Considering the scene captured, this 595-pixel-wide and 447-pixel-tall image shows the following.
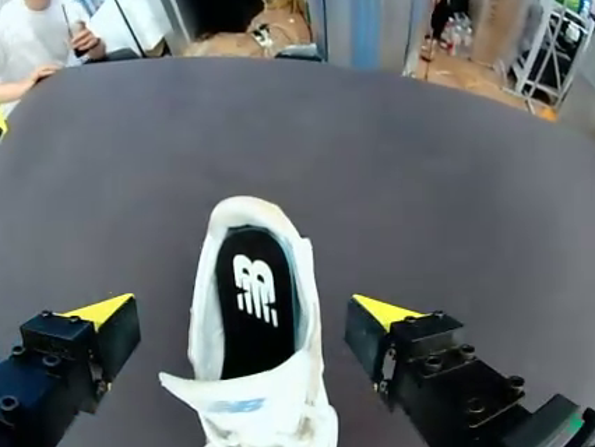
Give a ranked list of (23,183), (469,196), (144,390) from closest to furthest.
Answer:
(144,390) < (469,196) < (23,183)

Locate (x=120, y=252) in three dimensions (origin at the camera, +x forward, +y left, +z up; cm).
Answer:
(30.8, 20.8, -4.0)

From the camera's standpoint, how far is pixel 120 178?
0.355 meters

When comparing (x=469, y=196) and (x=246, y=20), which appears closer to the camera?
(x=469, y=196)

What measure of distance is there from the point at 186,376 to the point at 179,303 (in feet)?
0.255

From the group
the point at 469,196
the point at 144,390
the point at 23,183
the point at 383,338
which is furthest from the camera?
the point at 23,183

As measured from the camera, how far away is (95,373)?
65 mm

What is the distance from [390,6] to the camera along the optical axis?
1.732ft

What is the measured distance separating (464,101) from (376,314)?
435 mm

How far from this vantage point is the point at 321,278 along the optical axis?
28.8 centimetres

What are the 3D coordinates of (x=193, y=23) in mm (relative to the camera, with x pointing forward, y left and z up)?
(1560, 653, 1343)

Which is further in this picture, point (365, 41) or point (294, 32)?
point (294, 32)

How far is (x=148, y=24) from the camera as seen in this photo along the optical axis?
4.638 feet

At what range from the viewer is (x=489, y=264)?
280mm

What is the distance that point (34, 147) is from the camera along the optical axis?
40.9 centimetres

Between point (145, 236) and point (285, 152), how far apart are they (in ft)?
0.650

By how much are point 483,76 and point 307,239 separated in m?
1.963

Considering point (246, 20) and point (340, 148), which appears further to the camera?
point (246, 20)

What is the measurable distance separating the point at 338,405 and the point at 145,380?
190 millimetres

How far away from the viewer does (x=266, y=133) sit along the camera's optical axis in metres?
0.372

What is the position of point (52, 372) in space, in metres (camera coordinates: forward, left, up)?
(0.049, 0.059, -0.041)

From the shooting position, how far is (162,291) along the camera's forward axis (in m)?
0.287

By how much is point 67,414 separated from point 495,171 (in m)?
0.442
